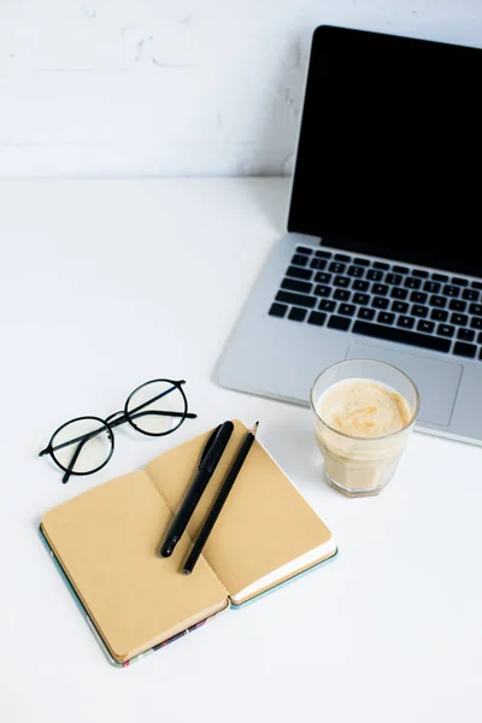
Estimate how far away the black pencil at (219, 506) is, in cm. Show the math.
Edges: (257, 421), (184, 573)
Real size across the view: about 15.1 cm
Size in pixels = sqrt((257 - 184)^2 + (573 - 421)^2) = 169 px
Focal length: about 780 px
Distance from the camera = focal length * real size / size in pixels = 780 * 15.1 / 169 = 69.7 cm
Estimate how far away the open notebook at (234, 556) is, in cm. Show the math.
Edges: (74, 593), (291, 481)
Real size across the view: about 21.2 cm
Size in pixels = sqrt((291 - 74)^2 + (593 - 481)^2) = 244 px
Distance from the camera = focal length * real size / size in pixels = 780 * 21.2 / 244 = 67.8 cm
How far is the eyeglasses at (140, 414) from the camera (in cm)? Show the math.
Edges: (39, 456), (185, 382)
Real size across the view: about 16.6 cm
Size in pixels = sqrt((185 - 39)^2 + (456 - 382)^2) = 164 px
Distance from the camera = focal length * real size / size in pixels = 780 * 16.6 / 164 = 79.0 cm
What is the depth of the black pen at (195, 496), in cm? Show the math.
Edges: (228, 421), (161, 556)
Real size across the view: about 13.7 cm
Size in pixels = sqrt((228 - 161)^2 + (556 - 421)^2) = 151 px
Distance from the camera = focal length * real size / size in pixels = 780 * 13.7 / 151 = 70.8 cm
